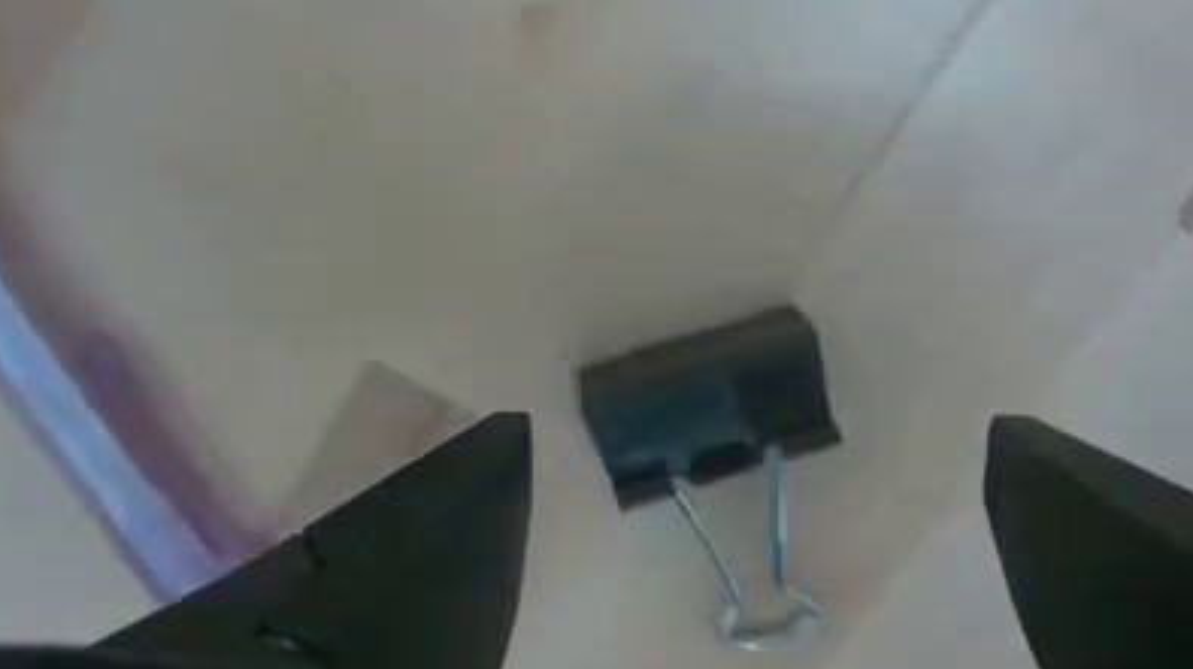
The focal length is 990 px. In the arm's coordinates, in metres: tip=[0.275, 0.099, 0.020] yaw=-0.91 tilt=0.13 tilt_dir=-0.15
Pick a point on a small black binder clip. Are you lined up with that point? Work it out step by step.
Small black binder clip: pixel (707, 410)
Where the gripper would land: (728, 364)
Gap right in the image ~ -0.004 m
Gap up in the image ~ -0.006 m
Image right, in the arm's axes = (cos(yaw), sin(yaw)) = (cos(-0.91), sin(-0.91)) = (0.614, -0.790)
Image up, in the arm's axes = (-sin(yaw), cos(yaw)) = (0.790, 0.614)
Move = gap right * image right + gap up * image up = -0.004 * (0.614, -0.790) + (-0.006) * (0.790, 0.614) = (-0.007, -0.001) m
Goal = tip + move = (0.275, 0.099) + (-0.007, -0.001) = (0.268, 0.098) m
Length of the move = sqrt((-0.007)**2 + (-0.001)**2) = 0.007 m
Lined up (within 0.02 m)? 0.007 < 0.02, so yes
